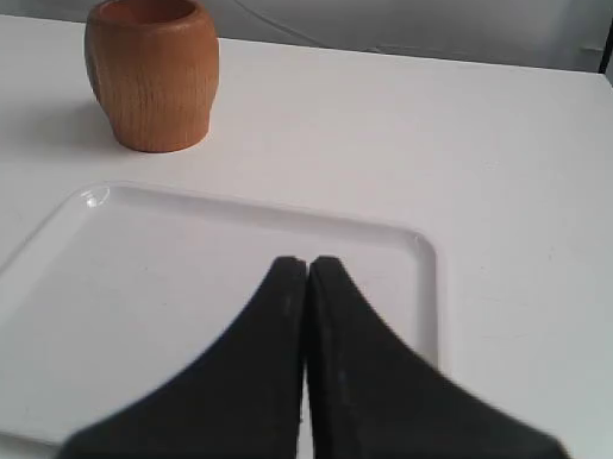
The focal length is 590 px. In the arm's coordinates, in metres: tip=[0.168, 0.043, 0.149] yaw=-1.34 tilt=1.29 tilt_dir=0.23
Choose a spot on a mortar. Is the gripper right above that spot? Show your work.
Mortar: pixel (151, 74)
Where the gripper would land: below the image
Gap right in the image ≈ -0.105 m
Gap up in the image ≈ 0.315 m
Image right, in the arm's axes = (cos(yaw), sin(yaw)) = (cos(-1.34), sin(-1.34)) = (0.229, -0.973)
Image up, in the arm's axes = (-sin(yaw), cos(yaw)) = (0.973, 0.229)
Move = gap right * image right + gap up * image up = -0.105 * (0.229, -0.973) + 0.315 * (0.973, 0.229) = (0.282, 0.174) m
Target = tip + move = (0.168, 0.043) + (0.282, 0.174) = (0.450, 0.217) m
Length of the move = sqrt(0.282^2 + 0.174^2) = 0.331 m
Lined up (within 0.02 m)? 0.331 >= 0.02, so no
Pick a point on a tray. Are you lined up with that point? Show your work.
Tray: pixel (51, 284)
Where the gripper would land: below the image
Gap right in the image ≈ -0.144 m
Gap up in the image ≈ 0.171 m
Image right, in the arm's axes = (cos(yaw), sin(yaw)) = (cos(-1.34), sin(-1.34)) = (0.229, -0.973)
Image up, in the arm's axes = (-sin(yaw), cos(yaw)) = (0.973, 0.229)
Move = gap right * image right + gap up * image up = -0.144 * (0.229, -0.973) + 0.171 * (0.973, 0.229) = (0.133, 0.179) m
Target = tip + move = (0.168, 0.043) + (0.133, 0.179) = (0.301, 0.222) m
Length of the move = sqrt(0.133^2 + 0.179^2) = 0.223 m
Lined up (within 0.02 m)? 0.223 >= 0.02, so no
